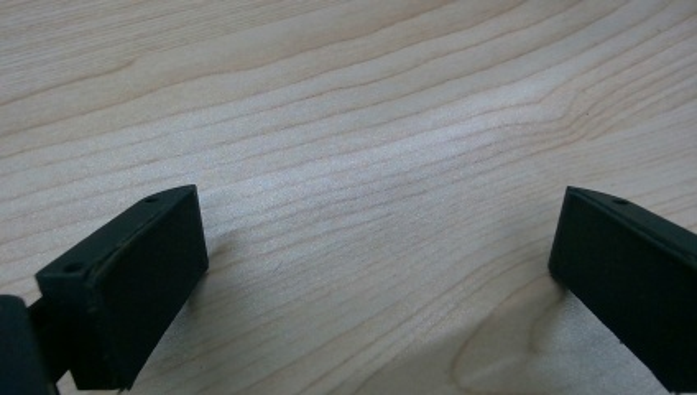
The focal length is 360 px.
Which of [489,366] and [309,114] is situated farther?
[309,114]

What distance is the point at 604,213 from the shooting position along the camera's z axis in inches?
3.12

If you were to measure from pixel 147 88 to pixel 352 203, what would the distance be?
99 millimetres

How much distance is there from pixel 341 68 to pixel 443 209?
7.5cm

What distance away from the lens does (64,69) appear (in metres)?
0.150

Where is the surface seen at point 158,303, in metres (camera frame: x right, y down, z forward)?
(-0.038, 0.021, 0.072)

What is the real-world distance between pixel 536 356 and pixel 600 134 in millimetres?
94

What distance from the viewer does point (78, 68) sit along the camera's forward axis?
0.494 feet

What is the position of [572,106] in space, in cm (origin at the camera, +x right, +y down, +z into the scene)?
(9.6, -3.9, 14.9)

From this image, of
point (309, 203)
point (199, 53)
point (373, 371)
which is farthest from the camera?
point (199, 53)

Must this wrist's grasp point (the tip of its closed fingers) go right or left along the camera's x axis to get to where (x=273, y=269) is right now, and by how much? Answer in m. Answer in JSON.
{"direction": "left", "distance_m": 0.035}

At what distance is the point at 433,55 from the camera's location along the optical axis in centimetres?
15.9

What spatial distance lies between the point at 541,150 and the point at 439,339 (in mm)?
84

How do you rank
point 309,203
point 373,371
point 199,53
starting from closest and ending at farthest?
point 373,371 < point 309,203 < point 199,53

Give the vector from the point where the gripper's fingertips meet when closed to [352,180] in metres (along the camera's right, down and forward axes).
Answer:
(-0.009, -0.013, 0.019)

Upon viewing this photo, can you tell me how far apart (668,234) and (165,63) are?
0.579 feet

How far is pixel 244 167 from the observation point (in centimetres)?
13.2

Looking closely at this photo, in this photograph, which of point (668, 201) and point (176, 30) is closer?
point (668, 201)

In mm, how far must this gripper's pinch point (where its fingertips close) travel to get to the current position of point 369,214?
14

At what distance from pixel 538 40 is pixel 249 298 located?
0.554ft

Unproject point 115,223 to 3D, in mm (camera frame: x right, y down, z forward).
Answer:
(-46, 5, 71)

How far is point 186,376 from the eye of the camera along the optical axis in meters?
0.106

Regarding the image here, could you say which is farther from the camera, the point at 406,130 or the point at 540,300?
the point at 406,130

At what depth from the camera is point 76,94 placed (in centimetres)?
14.5

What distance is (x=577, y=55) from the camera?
6.39 inches

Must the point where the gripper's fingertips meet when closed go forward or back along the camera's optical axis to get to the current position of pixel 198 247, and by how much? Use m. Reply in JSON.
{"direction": "back", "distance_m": 0.024}

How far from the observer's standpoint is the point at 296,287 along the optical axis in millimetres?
116
